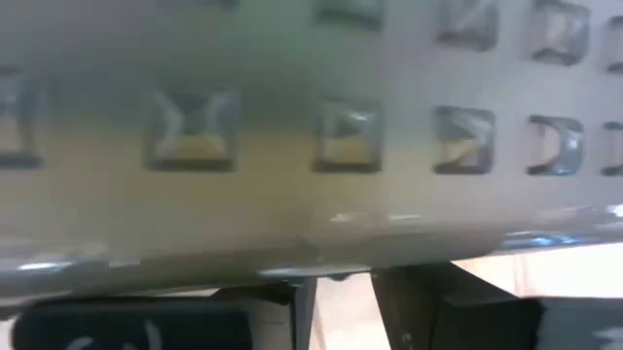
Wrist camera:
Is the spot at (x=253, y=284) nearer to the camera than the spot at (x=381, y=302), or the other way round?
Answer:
the spot at (x=253, y=284)
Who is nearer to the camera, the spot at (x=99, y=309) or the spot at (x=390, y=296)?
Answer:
the spot at (x=99, y=309)
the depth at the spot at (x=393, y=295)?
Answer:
0.081m
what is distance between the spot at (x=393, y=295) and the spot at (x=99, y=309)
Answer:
0.066m
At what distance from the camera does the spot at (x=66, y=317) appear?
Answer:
0.036m
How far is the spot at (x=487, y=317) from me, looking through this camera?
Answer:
0.046m
